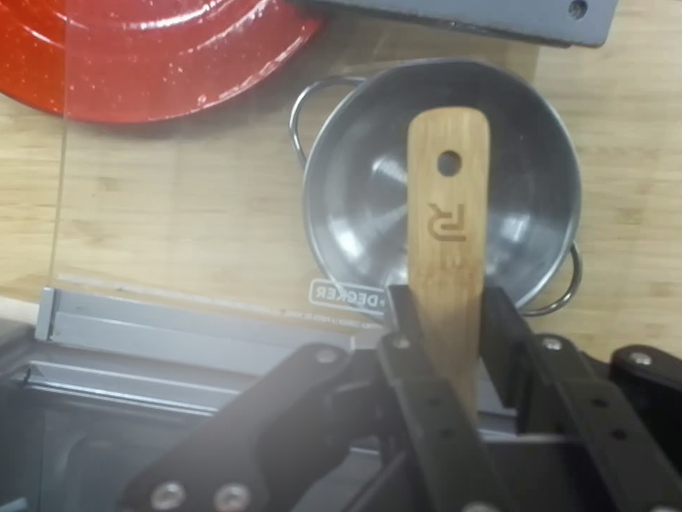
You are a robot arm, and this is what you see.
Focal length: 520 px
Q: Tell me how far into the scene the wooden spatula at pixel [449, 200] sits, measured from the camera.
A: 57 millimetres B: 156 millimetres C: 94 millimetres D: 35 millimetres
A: B
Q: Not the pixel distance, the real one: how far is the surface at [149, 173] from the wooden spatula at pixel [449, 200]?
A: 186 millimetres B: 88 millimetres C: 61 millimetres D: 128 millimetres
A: A
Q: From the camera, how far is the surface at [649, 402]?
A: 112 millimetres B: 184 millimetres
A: A
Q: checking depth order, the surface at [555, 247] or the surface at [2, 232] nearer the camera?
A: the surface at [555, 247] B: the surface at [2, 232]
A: A
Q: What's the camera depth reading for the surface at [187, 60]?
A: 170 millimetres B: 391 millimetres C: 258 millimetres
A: C
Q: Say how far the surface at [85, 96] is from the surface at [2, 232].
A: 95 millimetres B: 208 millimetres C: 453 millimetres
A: A
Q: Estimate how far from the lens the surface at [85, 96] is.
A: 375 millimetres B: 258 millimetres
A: B
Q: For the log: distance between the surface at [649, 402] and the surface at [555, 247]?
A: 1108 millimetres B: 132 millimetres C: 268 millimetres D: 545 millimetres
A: B
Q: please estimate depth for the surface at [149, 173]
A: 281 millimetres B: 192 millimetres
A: A
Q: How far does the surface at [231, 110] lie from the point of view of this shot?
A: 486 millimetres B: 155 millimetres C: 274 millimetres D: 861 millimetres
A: C
